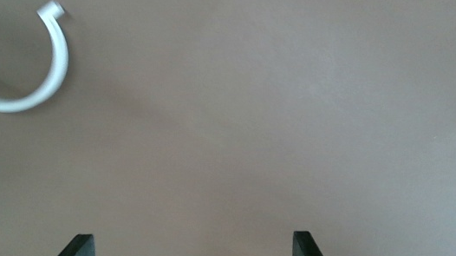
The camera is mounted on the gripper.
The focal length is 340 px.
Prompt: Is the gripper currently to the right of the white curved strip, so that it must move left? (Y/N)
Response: Y

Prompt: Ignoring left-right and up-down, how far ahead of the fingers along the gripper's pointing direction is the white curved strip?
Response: 29.2 cm

